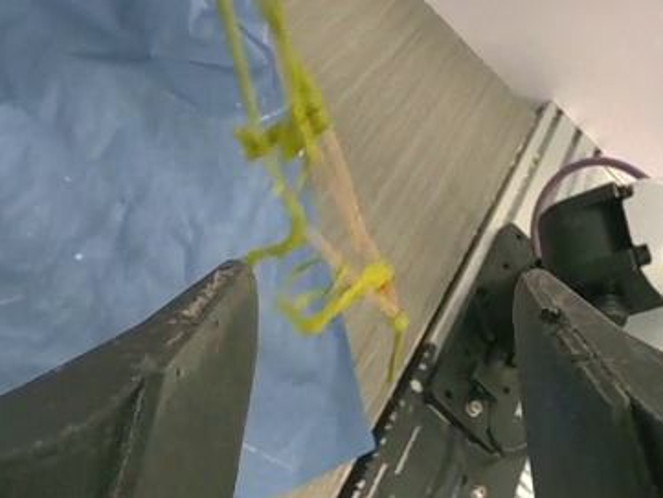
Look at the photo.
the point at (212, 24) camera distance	19.4 inches
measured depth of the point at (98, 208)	17.6 inches
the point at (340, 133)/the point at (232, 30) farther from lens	the point at (340, 133)
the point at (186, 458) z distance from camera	3.9 inches
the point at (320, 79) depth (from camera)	24.4 inches
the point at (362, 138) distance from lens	24.3 inches
